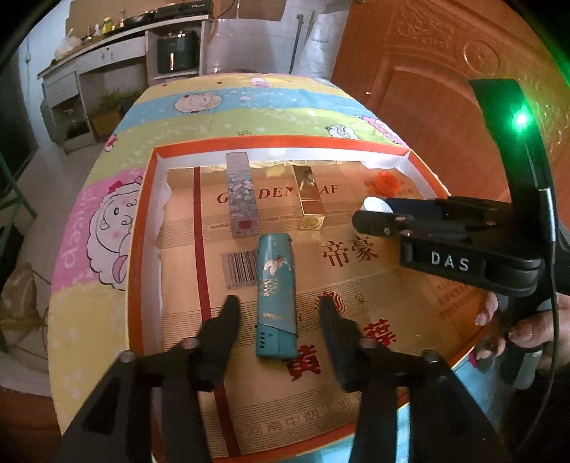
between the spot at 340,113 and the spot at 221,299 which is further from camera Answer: spot at 340,113
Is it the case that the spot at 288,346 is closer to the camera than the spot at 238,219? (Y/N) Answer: Y.
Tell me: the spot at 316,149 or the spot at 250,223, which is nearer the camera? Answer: spot at 250,223
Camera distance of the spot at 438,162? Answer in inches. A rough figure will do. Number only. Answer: 17
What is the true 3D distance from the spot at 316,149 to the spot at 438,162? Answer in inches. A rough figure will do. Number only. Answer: 17
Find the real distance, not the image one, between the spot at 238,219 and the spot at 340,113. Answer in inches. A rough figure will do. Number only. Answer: 13
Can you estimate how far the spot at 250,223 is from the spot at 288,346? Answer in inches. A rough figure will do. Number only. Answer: 3
